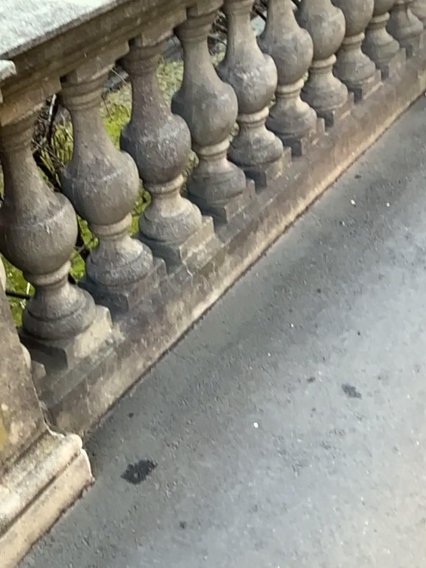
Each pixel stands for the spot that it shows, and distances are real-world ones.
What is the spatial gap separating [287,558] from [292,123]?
1564mm

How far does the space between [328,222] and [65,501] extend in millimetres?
1418

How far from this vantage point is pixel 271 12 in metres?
2.75

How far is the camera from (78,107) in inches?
78.6

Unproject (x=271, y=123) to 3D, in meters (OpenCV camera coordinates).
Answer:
(0.19, -0.53, 2.86)

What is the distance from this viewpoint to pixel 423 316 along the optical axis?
2.50m

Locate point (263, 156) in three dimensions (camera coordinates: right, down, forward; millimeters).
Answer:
(163, -414, 2805)

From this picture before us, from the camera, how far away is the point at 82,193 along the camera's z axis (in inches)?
84.3

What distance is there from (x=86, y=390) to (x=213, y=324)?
0.50 m

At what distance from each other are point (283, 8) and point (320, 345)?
1.13 meters

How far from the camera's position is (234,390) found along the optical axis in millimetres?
2328

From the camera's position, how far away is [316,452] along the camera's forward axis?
2117mm

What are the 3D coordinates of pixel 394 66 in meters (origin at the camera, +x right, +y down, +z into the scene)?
(0.76, -0.91, 3.60)

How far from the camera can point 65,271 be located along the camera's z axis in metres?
2.20

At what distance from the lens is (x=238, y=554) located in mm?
1894

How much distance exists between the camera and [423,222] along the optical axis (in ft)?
9.65
